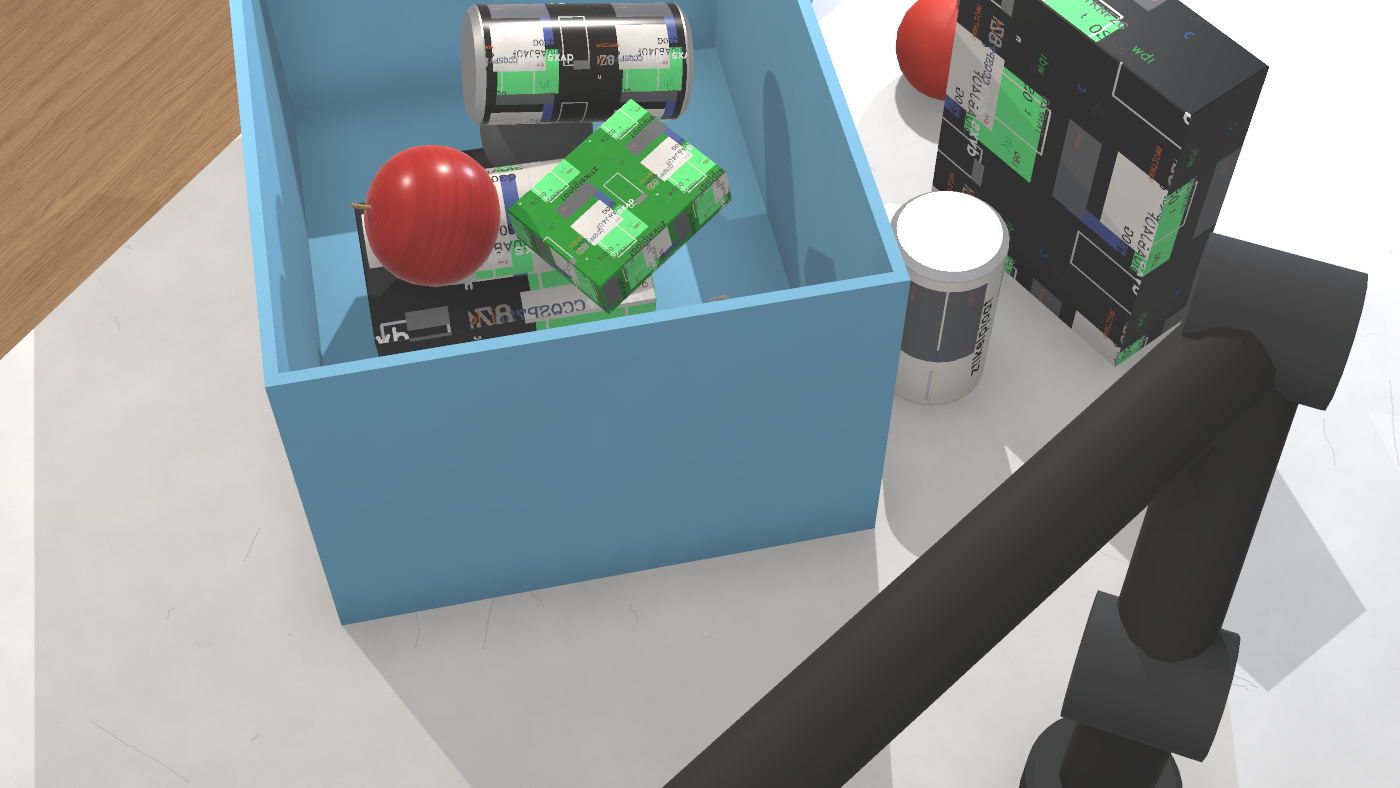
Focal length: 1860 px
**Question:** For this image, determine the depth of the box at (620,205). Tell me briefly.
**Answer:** 97 cm, roughly.

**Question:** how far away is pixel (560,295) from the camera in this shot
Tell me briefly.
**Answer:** About 106 cm from the camera.

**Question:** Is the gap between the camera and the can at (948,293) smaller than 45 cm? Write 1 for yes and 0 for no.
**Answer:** 0

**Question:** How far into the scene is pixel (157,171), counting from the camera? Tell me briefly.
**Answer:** 218 cm.

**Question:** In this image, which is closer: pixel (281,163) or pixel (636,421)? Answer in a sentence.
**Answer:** Pixel (636,421) is nearer.

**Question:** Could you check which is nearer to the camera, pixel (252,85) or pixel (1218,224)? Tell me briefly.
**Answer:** Closer: pixel (252,85)

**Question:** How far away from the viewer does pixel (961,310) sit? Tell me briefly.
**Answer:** Looks like 102 cm.

